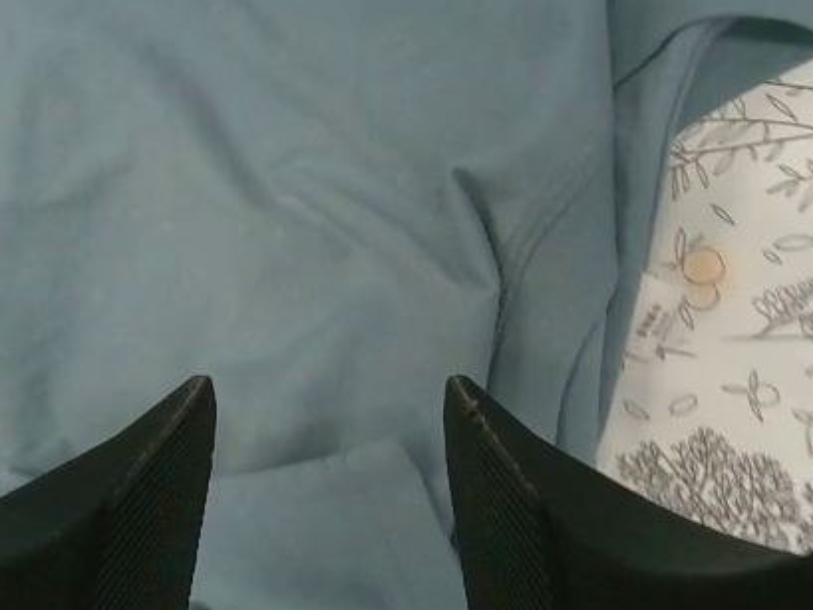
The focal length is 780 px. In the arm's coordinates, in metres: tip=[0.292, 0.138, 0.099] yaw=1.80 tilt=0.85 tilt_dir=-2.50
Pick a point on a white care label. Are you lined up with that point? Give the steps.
White care label: pixel (658, 299)
Going straight down, the gripper lands at: (461, 326)
Offset right in the image ≈ 0.054 m
Offset up in the image ≈ 0.010 m
Image right, in the arm's axes = (cos(yaw), sin(yaw)) = (cos(1.80), sin(1.80)) = (-0.227, 0.974)
Image up, in the arm's axes = (-sin(yaw), cos(yaw)) = (-0.974, -0.227)
Move = offset right × image right + offset up × image up = 0.054 × (-0.227, 0.974) + 0.010 × (-0.974, -0.227) = (-0.022, 0.050) m
Goal = tip + move = (0.292, 0.138) + (-0.022, 0.050) = (0.270, 0.188) m
Distance to move = √((-0.022)² + 0.050²) = 0.055 m
Lined up (within 0.02 m)? 0.055 ≥ 0.02, so no
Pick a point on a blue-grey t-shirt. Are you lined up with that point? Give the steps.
Blue-grey t-shirt: pixel (98, 106)
Going straight down, the gripper lands at: (461, 326)
Offset right in the image ≈ -0.133 m
Offset up in the image ≈ 0.071 m
Image right, in the arm's axes = (cos(yaw), sin(yaw)) = (cos(1.80), sin(1.80)) = (-0.227, 0.974)
Image up, in the arm's axes = (-sin(yaw), cos(yaw)) = (-0.974, -0.227)
Move = offset right × image right + offset up × image up = -0.133 × (-0.227, 0.974) + 0.071 × (-0.974, -0.227) = (-0.039, -0.146) m
Goal = tip + move = (0.292, 0.138) + (-0.039, -0.146) = (0.253, -0.008) m
Distance to move = √((-0.039)² + (-0.146)²) = 0.151 m
Lined up (within 0.02 m)? 0.151 ≥ 0.02, so no
